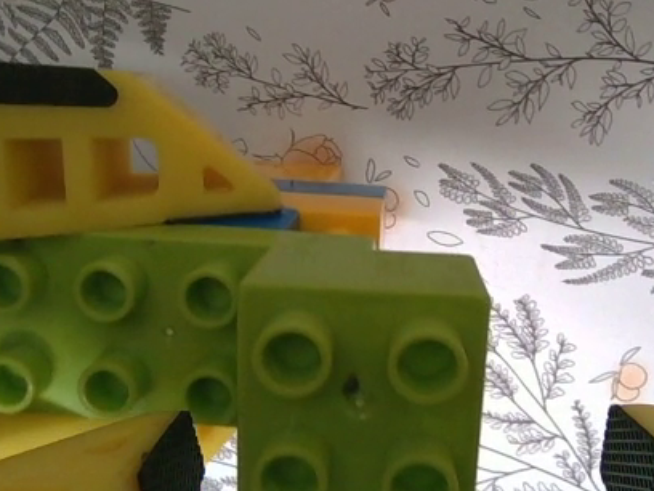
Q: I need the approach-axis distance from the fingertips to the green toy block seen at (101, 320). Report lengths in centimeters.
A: 0.9
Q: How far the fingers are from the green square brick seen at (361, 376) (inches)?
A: 0.8
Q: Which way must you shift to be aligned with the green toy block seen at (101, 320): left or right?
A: left
